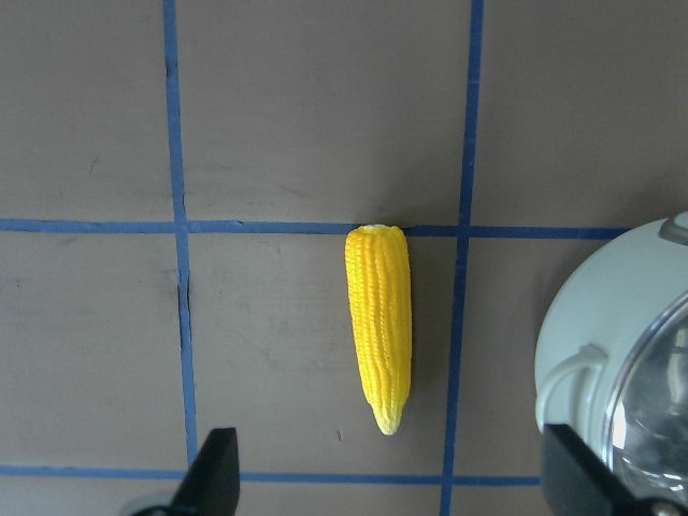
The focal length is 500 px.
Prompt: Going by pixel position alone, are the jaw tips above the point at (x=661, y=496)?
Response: Yes

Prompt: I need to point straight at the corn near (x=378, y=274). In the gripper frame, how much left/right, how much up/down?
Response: Right: 1.2 cm / up: 2.2 cm

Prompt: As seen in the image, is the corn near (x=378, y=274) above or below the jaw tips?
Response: Above

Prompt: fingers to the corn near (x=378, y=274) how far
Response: Roughly 22.9 cm

